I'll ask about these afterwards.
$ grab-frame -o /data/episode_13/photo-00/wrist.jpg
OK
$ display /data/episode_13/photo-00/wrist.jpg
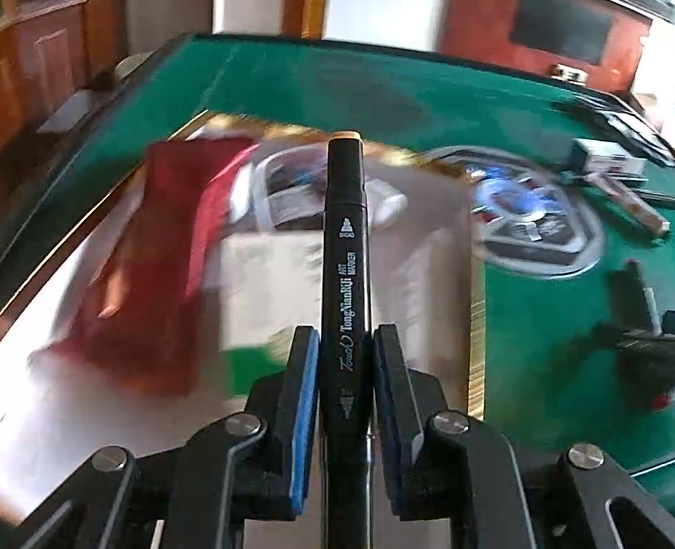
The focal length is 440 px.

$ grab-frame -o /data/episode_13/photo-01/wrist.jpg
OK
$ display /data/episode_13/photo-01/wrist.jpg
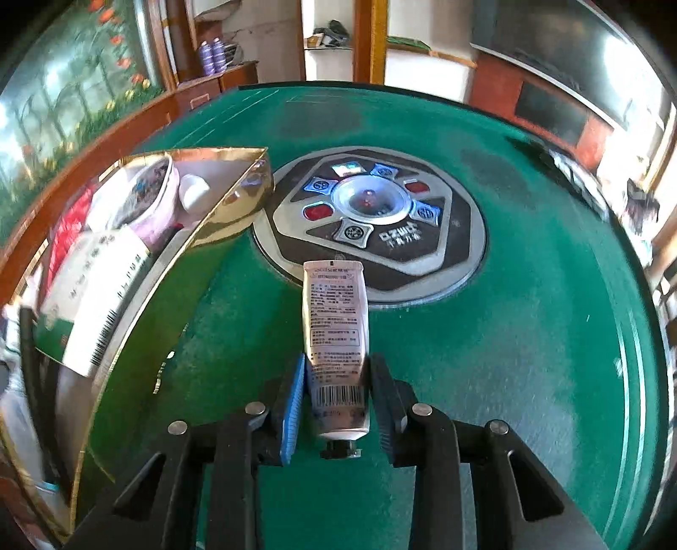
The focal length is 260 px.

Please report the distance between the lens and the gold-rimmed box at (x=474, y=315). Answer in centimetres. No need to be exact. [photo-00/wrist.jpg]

23 cm.

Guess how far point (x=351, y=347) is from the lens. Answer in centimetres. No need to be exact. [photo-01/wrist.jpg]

11 cm.

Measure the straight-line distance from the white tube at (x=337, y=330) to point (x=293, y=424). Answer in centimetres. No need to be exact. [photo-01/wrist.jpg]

5 cm.

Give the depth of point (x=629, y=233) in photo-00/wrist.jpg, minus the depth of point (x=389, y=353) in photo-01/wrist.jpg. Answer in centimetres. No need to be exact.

24 cm.

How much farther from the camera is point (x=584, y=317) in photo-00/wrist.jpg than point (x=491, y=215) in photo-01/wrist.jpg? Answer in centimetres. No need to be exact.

9 cm.

